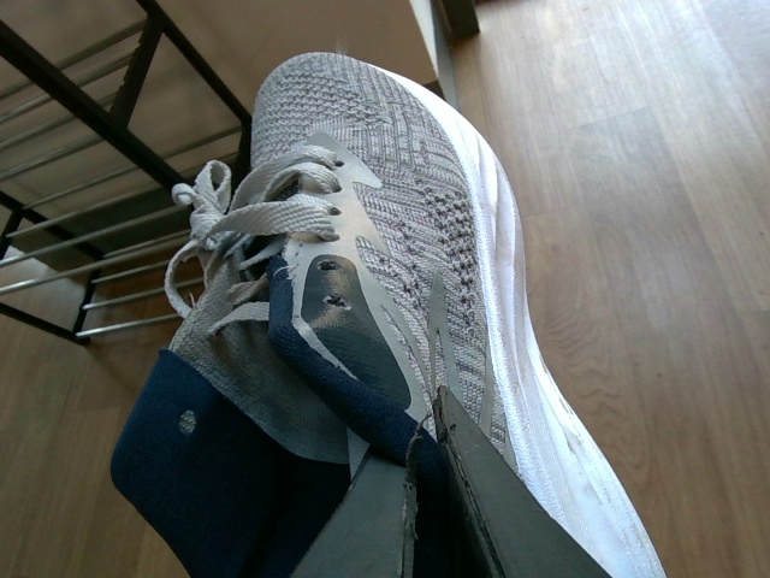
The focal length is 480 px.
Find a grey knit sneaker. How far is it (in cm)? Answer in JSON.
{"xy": [380, 283], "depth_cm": 11.0}
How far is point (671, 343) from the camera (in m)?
0.537
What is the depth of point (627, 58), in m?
0.740
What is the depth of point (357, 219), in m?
0.124
